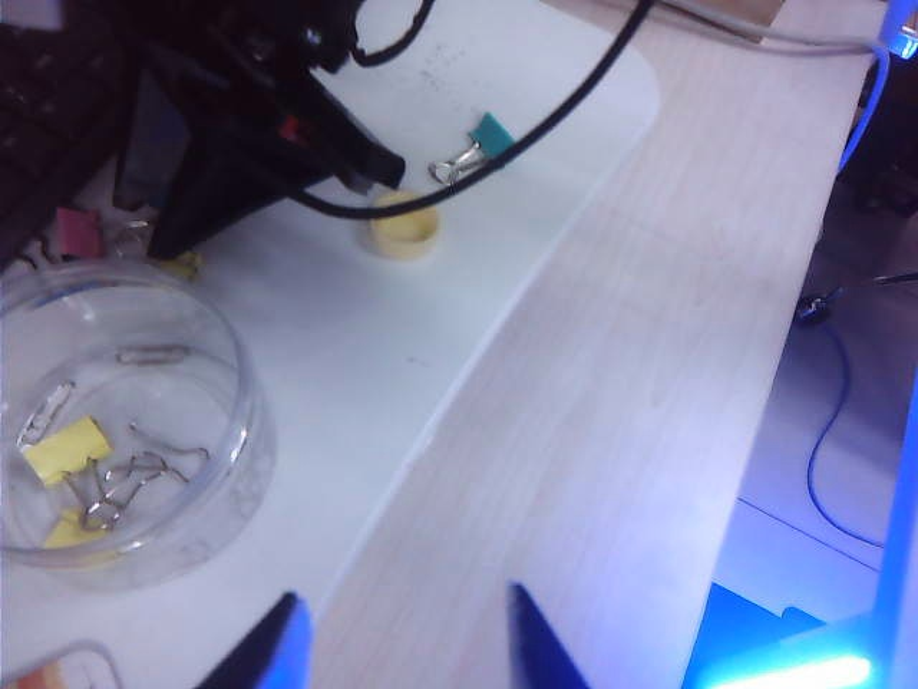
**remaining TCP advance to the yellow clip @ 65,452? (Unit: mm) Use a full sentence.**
The gripper's remaining advance to be level with the yellow clip @ 65,452 is 134 mm.

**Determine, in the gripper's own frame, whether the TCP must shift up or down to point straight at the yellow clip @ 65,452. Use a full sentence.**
In gripper coordinates, the vertical direction toward the yellow clip @ 65,452 is down.

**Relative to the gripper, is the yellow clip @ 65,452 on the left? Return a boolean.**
True

